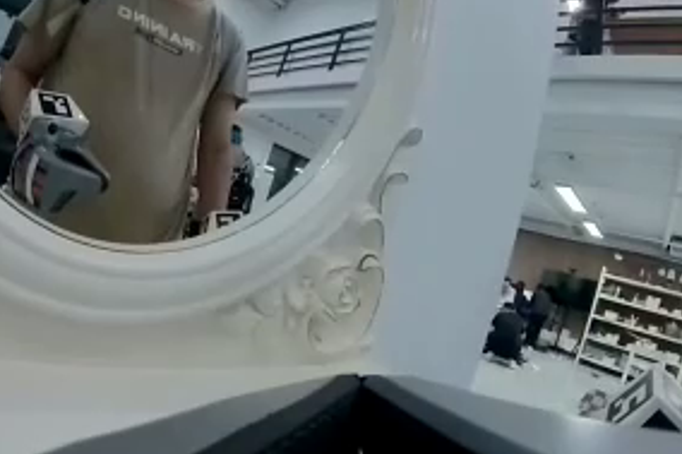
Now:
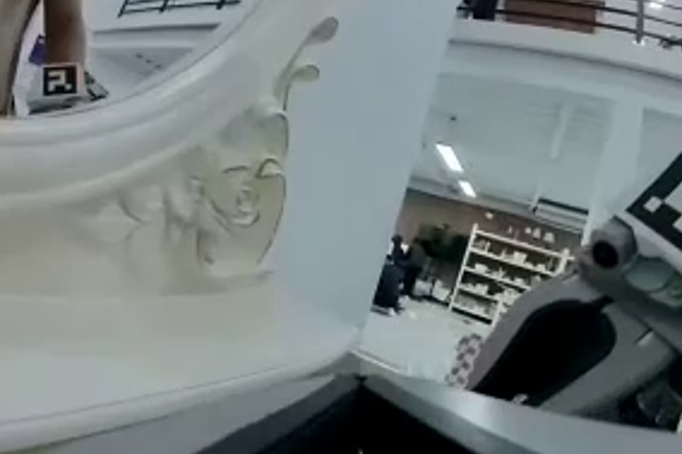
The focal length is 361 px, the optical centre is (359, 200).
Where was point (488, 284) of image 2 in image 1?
[619, 333]
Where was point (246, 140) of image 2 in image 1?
[347, 245]
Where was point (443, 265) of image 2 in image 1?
[569, 313]
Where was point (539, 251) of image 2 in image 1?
[674, 294]
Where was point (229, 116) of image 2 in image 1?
[332, 228]
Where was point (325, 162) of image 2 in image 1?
[422, 245]
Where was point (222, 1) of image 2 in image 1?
[332, 62]
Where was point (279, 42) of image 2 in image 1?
[373, 156]
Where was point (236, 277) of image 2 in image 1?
[341, 351]
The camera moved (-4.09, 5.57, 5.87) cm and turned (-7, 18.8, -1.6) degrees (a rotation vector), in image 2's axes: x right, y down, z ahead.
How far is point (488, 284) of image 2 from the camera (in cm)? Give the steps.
In image 1: (619, 333)
Lens distortion: too large to triangulate
Depth ≈ 643.5 cm
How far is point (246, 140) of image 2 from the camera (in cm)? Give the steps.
In image 1: (347, 245)
Lens distortion: small
Corrected for the turn = (347, 245) rotated by (7, -18.8, 1.6) degrees = (222, 200)
Disparity in y = 200 − 140 = 60 px
Pixels from centre = 200 − 200 = 0 px
Depth = (focal length × move down − pixels from centre × move ahead) ÷ disparity = (361 × 5.57 − 0 × 5.87) ÷ 60 = (2010.77 − 0) ÷ 60 = 2010.77 ÷ 60 = 33.5 cm
